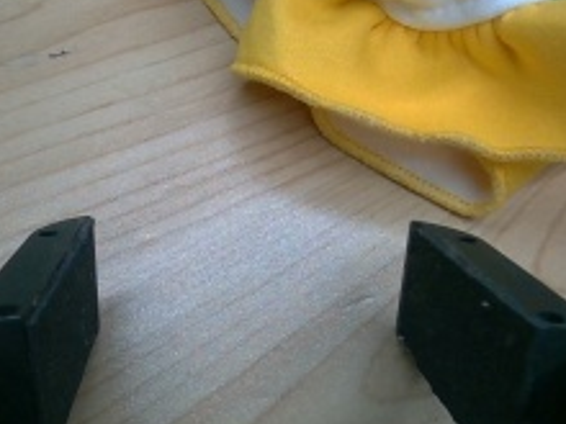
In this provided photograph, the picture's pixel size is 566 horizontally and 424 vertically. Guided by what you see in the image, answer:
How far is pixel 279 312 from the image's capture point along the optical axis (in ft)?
0.36

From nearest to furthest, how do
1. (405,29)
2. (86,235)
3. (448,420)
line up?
1. (86,235)
2. (448,420)
3. (405,29)

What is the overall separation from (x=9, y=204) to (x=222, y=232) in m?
0.05

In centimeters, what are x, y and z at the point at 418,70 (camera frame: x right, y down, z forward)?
(2.9, -3.1, 13.0)

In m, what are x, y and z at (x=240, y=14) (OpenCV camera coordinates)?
(-0.011, -0.051, 0.145)

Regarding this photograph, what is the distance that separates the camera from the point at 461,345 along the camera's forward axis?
81 mm

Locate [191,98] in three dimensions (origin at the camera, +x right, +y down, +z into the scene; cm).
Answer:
(-2.2, -2.7, 13.4)

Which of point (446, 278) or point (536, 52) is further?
point (536, 52)

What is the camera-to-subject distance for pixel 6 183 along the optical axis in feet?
0.38

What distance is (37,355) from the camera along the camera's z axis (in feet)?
0.20

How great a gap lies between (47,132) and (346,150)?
69 millimetres

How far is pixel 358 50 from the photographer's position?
125 mm

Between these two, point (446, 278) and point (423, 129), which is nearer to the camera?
point (446, 278)

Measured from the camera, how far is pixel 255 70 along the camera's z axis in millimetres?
118

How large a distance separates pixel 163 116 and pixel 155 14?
3.7cm

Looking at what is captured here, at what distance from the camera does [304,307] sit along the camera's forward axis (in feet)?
0.36

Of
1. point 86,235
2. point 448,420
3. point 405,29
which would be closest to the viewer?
point 86,235

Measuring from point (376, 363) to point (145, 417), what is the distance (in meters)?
0.04

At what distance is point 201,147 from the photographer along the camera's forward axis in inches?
5.00

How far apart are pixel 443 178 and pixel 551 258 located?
2.7 centimetres

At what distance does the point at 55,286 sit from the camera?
0.220 feet

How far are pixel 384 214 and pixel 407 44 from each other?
0.04 meters
